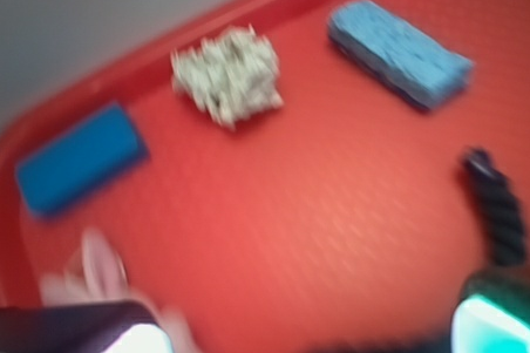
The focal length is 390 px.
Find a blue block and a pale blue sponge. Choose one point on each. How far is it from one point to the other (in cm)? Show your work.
Blue block: at (104, 144), depth ≈ 18.3 cm
Pale blue sponge: at (403, 56), depth ≈ 17.9 cm
Offset in the image plane ≈ 14.8 cm
Depth offset = 18.3 - 17.9 = 0.4 cm
Total distance = sqrt(offset in the image plane^2 + depth offset^2) = sqrt(14.8^2 + 0.4^2) = 14.8 cm
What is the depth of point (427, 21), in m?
0.21
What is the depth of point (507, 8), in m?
0.21
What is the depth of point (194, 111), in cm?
19.7
